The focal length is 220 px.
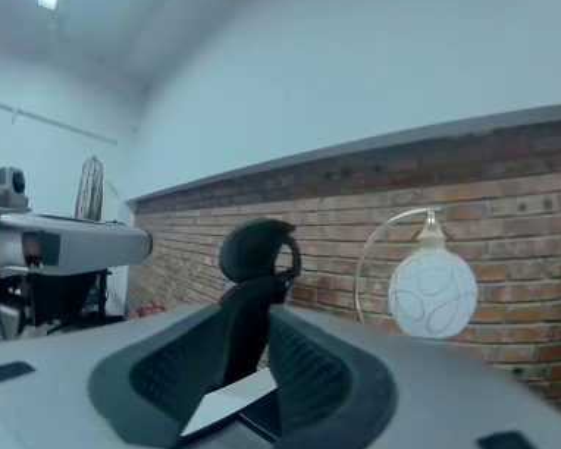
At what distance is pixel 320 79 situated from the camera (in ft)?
2.496

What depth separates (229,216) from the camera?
1.173 metres

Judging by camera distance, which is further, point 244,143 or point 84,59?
point 84,59

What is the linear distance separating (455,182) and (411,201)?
0.488 ft

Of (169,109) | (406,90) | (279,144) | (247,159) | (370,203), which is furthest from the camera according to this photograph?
(169,109)

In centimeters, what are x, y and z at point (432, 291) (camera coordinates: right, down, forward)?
(19.6, 8.9, 26.1)

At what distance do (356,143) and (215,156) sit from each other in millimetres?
741

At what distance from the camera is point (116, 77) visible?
1.906m

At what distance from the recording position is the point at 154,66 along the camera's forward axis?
78.34 inches

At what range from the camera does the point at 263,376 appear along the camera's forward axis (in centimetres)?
47.9

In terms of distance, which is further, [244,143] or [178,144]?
[178,144]

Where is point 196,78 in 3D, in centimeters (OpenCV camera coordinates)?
(-64.1, -114.1, 141.8)

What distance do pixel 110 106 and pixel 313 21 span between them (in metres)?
2.474

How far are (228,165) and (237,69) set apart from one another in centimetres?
63.0

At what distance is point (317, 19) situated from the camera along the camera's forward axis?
2.585 ft

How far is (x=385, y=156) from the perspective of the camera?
0.728m

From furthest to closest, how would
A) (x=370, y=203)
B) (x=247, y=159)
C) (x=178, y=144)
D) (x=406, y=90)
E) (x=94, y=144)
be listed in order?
1. (x=94, y=144)
2. (x=178, y=144)
3. (x=247, y=159)
4. (x=370, y=203)
5. (x=406, y=90)

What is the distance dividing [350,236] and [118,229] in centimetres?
74.3

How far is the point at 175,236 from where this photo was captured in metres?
1.518

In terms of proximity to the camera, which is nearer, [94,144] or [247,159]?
[247,159]

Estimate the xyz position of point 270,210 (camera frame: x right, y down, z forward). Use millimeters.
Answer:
(-43, -63, 1009)

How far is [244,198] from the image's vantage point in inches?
44.08

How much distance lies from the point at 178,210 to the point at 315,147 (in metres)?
1.197
